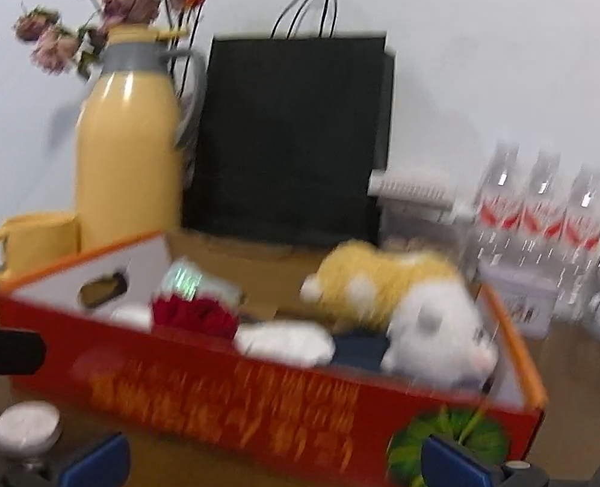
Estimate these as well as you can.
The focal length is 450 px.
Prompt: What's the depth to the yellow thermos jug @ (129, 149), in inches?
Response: about 19.0 in

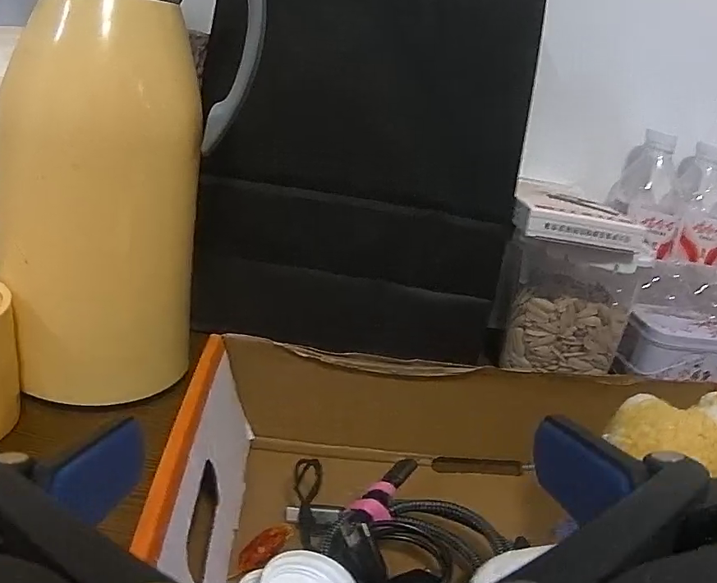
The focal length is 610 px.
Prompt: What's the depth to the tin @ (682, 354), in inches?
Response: about 18.9 in

